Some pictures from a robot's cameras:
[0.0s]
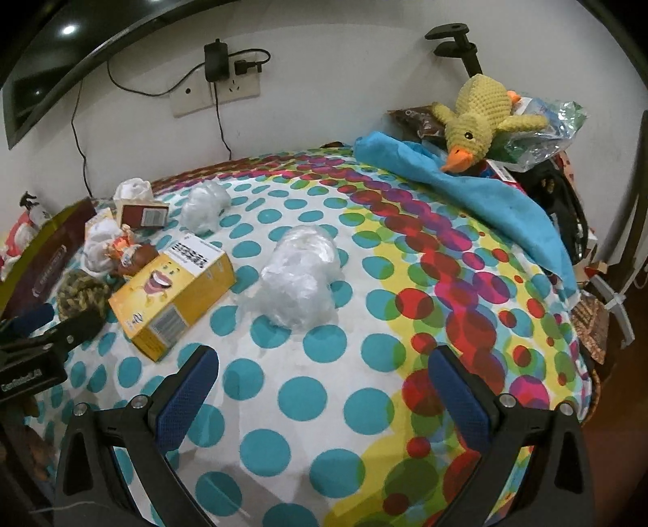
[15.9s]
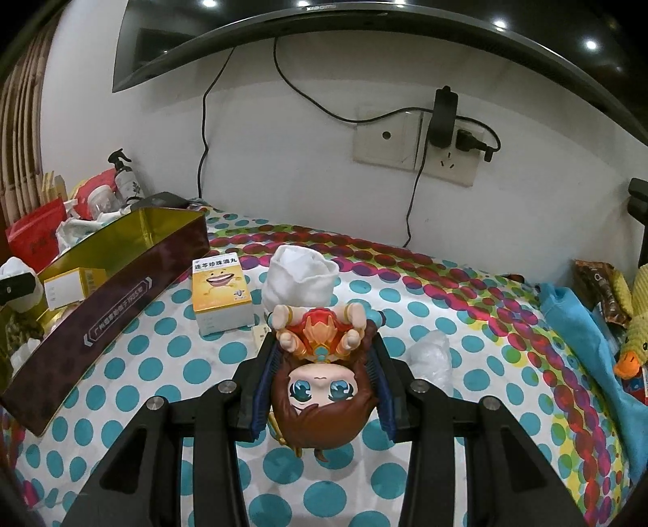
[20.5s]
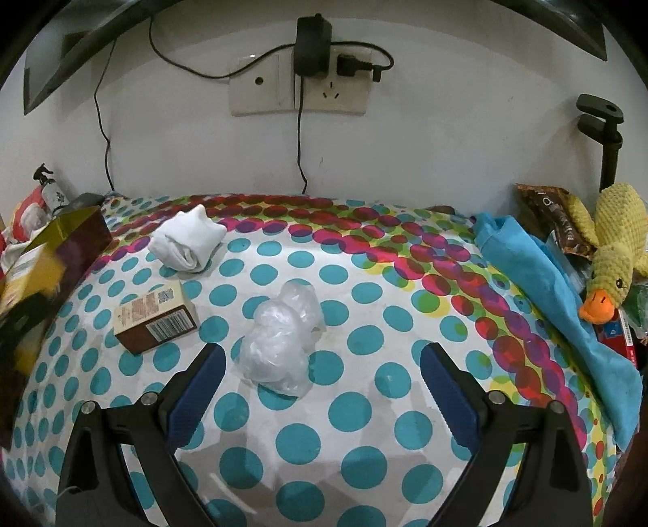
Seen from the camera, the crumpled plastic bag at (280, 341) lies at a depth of 12.2 centimetres.
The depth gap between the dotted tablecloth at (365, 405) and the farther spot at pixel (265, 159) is 17.0 centimetres.
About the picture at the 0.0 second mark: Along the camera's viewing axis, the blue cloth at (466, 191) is 20.7 centimetres out.
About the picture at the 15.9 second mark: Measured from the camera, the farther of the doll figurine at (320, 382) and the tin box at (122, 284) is the tin box.
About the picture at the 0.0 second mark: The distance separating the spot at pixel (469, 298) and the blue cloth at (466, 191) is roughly 12.2 centimetres.
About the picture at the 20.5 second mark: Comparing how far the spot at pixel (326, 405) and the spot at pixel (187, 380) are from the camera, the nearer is the spot at pixel (187, 380).
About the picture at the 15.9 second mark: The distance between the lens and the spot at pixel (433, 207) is 31.6 centimetres.
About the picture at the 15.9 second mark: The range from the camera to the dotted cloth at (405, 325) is 22.6 centimetres.
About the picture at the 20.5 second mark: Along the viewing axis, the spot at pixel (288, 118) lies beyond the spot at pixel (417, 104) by 3.4 centimetres.
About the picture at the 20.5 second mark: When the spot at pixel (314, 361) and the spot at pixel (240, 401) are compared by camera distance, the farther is the spot at pixel (314, 361).
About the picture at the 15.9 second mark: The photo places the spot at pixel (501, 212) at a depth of 27.9 centimetres.
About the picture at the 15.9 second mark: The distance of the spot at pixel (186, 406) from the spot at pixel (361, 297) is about 20.9 centimetres.
